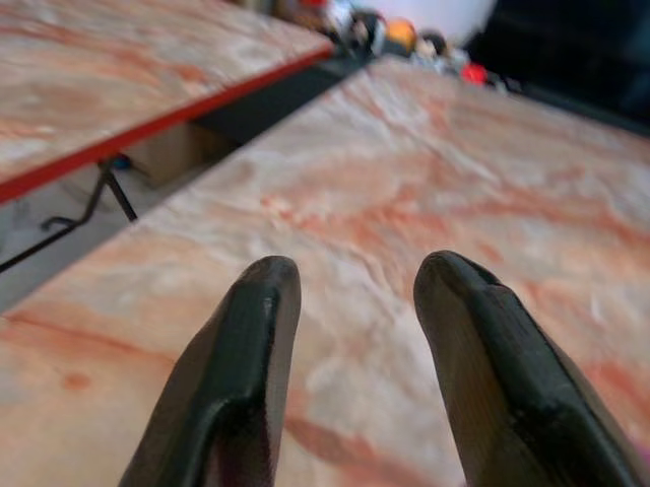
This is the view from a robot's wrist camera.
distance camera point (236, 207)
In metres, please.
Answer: 0.343 metres
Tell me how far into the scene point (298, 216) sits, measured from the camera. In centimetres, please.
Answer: 35.0 centimetres
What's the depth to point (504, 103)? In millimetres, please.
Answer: 757 millimetres
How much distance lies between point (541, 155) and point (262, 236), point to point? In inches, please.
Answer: 17.5 inches
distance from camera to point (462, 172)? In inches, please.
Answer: 18.8 inches
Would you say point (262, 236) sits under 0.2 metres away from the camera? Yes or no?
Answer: No
